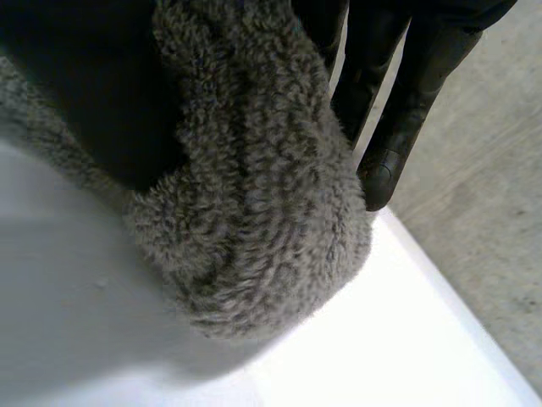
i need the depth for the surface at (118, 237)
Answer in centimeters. Roughly 10.9 centimeters
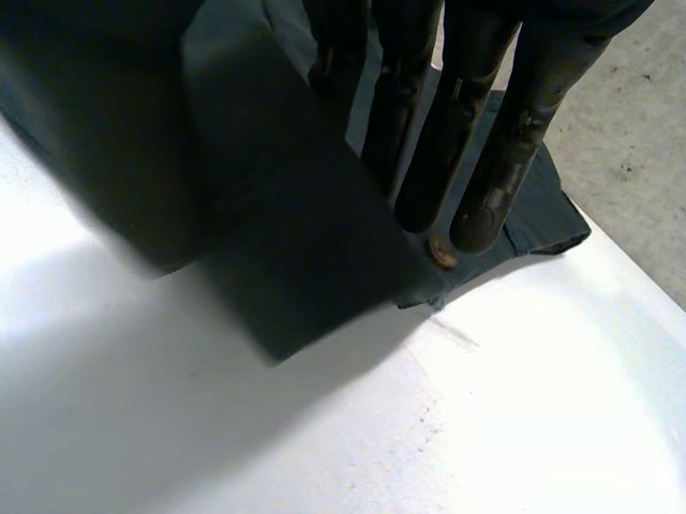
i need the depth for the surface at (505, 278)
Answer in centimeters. Roughly 29.1 centimeters
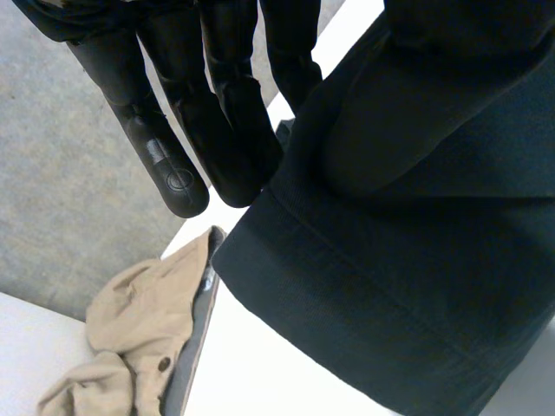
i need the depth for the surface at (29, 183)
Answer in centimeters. Roughly 61.7 centimeters
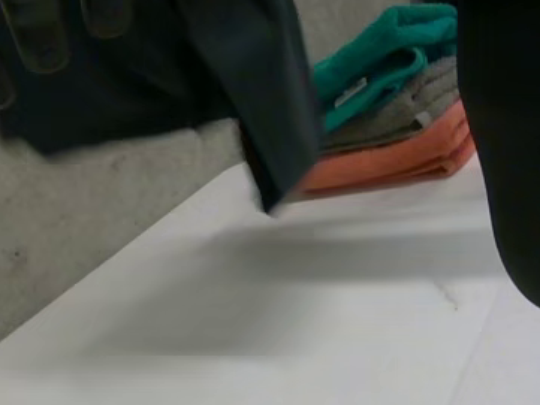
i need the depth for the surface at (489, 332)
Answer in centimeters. Roughly 37.2 centimeters
